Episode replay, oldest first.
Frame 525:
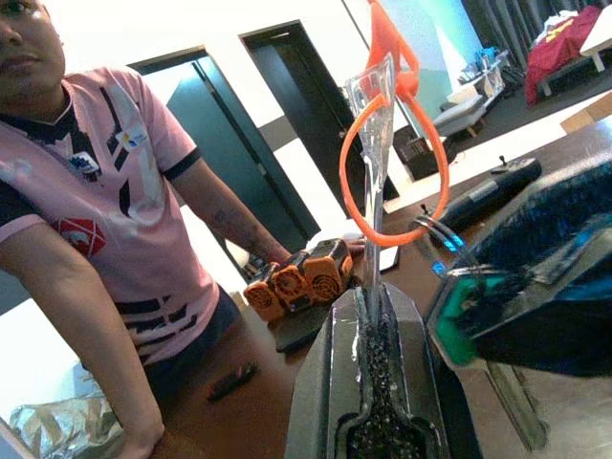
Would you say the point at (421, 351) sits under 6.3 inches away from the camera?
Yes.
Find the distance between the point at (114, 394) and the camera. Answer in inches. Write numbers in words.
Twenty-two inches.
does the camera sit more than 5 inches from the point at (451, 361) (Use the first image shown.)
No.
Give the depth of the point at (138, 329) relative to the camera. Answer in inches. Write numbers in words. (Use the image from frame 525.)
Thirty inches.
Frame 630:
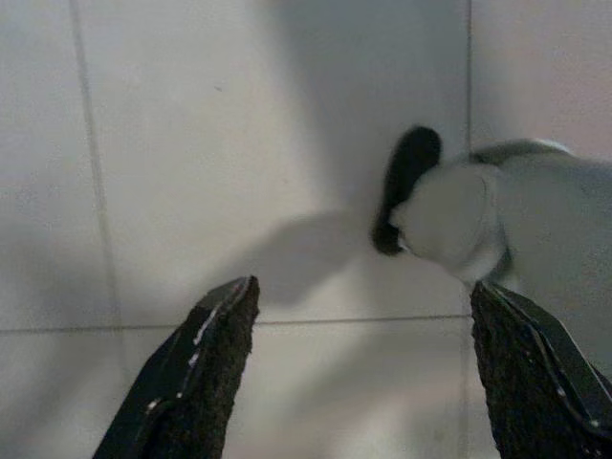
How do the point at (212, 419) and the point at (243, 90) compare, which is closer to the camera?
The point at (212, 419).
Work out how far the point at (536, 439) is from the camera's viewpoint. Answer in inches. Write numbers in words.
Three inches.
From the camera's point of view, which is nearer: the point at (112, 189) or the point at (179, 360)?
The point at (179, 360).
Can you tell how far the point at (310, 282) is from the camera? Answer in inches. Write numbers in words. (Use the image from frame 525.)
Twenty-six inches.
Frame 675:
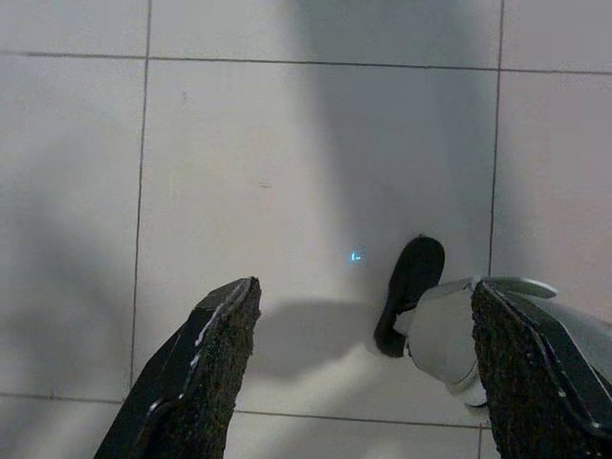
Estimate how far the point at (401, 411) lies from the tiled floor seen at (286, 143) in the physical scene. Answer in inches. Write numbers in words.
Eighteen inches.
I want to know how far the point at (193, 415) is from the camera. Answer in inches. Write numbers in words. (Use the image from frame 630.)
Three inches.
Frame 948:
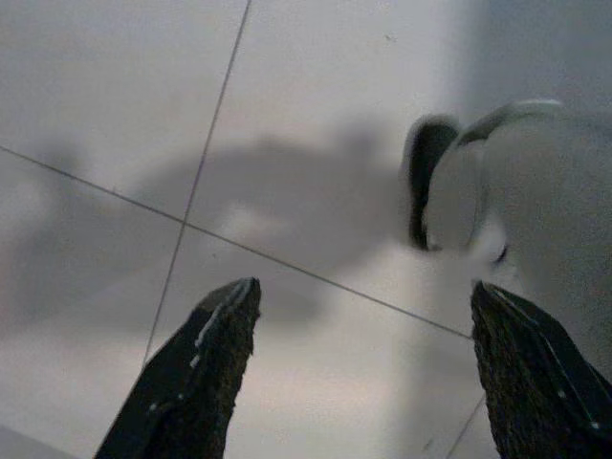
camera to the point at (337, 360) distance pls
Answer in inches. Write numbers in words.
Twenty-six inches.
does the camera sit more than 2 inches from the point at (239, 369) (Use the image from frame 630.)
Yes.
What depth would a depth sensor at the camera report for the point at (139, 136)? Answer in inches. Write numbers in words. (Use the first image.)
Twenty-eight inches.
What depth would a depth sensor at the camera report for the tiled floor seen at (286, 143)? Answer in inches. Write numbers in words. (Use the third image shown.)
Twenty-five inches.
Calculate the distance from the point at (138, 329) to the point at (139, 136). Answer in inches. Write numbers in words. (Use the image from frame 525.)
Fifteen inches.
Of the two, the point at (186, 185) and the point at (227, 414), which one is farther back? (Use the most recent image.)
The point at (186, 185).
